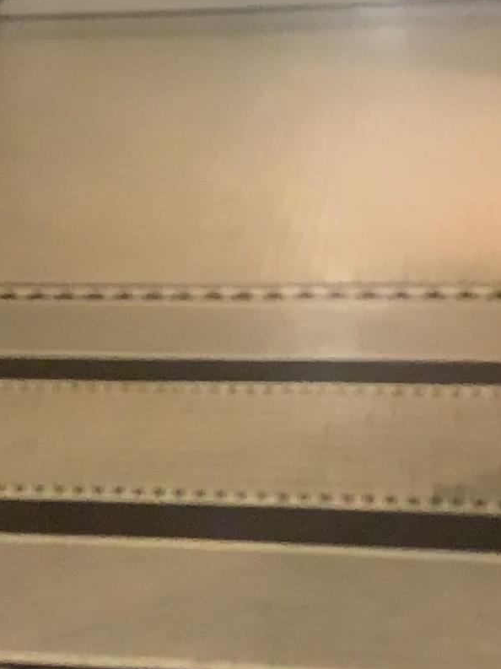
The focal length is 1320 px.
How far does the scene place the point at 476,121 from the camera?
456 centimetres

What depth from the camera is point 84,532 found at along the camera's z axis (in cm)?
250

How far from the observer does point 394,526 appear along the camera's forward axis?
246 cm

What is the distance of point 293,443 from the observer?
2.74 meters

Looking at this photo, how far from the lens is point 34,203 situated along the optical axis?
4.12 meters

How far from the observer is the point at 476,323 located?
10.5ft

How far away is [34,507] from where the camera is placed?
2.57 m

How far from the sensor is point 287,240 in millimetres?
3713

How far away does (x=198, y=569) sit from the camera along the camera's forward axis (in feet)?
7.80
